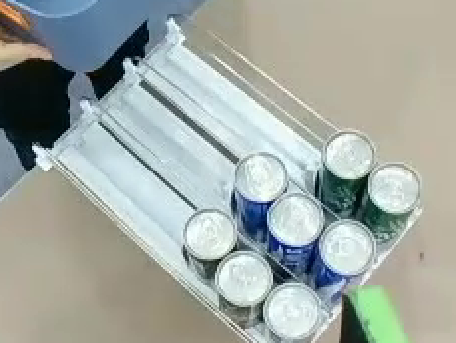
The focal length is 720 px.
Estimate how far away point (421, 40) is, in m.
0.861
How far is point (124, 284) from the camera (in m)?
0.771
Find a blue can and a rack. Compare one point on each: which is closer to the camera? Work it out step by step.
Blue can: at (297, 218), depth ≈ 63.5 cm
Rack: at (152, 152), depth ≈ 83.6 cm
Compare the depths: 63.5 < 83.6
Closer: blue can
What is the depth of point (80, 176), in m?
0.833
